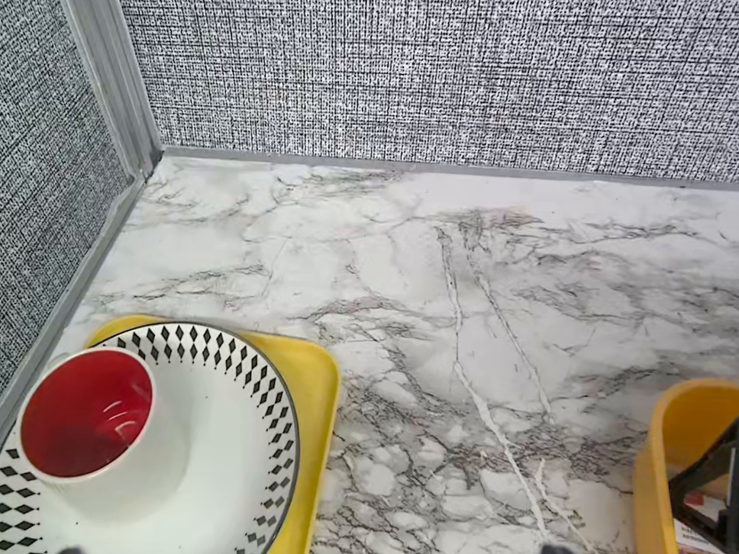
[request] What is the distance between the camera and the diamond-rimmed plate at pixel (229, 449)?
[reply] Approximately 0.351m.
[request] which one is more distant the surface at (171, 542) or the surface at (711, 66)
[reply] The surface at (711, 66) is the farther one.
[request] How long would a straight line from the surface at (121, 18) to the diamond-rimmed plate at pixel (229, 449) be?
[reply] Estimated: 0.426m.
